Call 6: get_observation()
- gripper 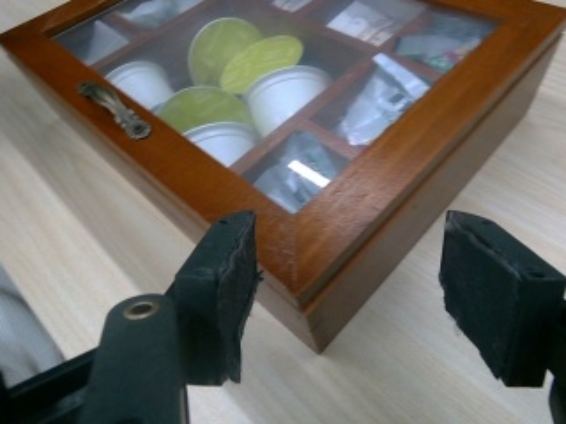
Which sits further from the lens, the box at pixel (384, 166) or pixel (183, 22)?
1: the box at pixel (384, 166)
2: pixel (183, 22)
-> 2
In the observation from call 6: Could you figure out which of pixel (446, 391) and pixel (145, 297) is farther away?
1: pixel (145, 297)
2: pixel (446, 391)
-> 2
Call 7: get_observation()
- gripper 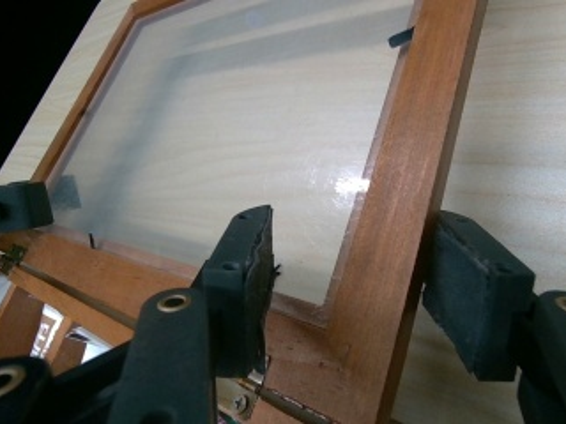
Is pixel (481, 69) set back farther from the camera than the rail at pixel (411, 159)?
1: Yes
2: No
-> 1
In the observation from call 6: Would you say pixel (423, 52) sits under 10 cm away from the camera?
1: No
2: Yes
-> 1
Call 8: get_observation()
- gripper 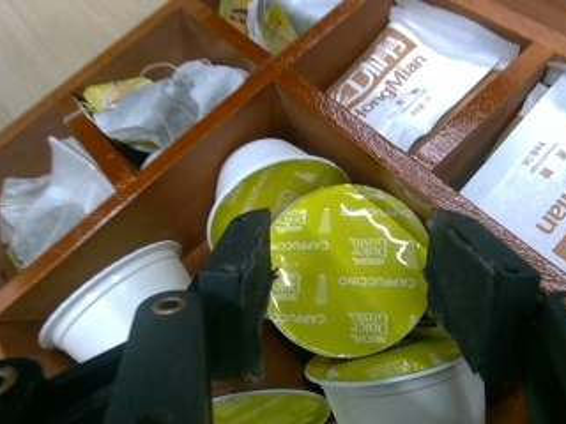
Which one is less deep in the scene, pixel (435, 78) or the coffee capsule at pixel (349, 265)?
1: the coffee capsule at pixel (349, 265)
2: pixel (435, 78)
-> 1
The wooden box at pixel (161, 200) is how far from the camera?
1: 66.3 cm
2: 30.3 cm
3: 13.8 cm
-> 3
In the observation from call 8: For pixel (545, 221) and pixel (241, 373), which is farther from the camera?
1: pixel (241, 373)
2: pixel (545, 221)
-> 2
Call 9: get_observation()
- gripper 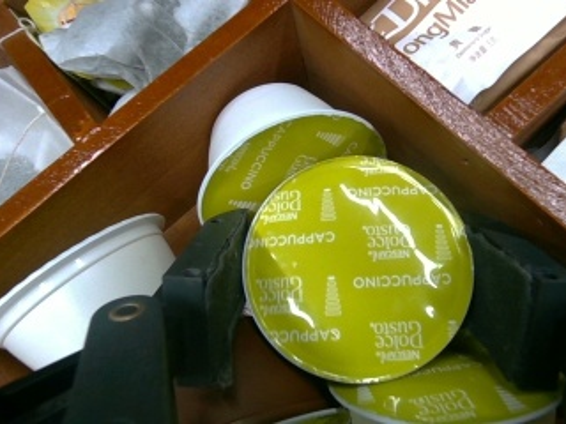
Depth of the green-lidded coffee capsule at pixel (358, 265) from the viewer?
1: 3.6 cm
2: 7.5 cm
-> 2
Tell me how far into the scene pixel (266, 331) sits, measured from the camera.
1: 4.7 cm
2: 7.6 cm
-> 2
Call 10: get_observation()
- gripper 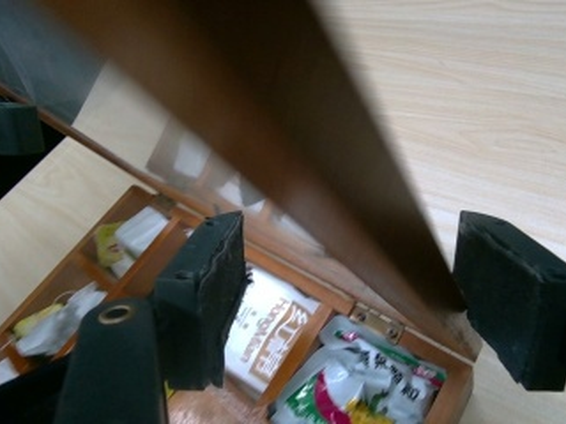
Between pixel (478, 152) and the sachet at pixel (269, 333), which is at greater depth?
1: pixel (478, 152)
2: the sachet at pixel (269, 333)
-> 1
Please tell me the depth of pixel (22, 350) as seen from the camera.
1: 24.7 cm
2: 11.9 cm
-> 1
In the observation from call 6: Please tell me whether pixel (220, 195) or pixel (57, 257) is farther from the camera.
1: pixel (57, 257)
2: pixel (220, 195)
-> 1
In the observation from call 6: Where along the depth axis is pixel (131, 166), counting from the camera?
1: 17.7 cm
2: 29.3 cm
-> 1
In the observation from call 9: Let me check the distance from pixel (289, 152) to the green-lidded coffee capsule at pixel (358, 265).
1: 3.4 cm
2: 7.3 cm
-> 1
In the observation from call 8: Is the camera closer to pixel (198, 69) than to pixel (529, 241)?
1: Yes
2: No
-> 2
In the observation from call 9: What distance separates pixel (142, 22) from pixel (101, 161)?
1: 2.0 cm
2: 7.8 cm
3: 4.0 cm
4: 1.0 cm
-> 3
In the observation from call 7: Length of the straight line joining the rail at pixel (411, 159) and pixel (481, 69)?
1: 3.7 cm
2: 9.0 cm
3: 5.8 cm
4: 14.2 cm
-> 2
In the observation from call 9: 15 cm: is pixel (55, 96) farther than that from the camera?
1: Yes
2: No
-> 2
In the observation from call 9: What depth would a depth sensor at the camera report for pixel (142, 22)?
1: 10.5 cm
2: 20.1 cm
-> 1
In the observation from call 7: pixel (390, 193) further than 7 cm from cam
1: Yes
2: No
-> 1
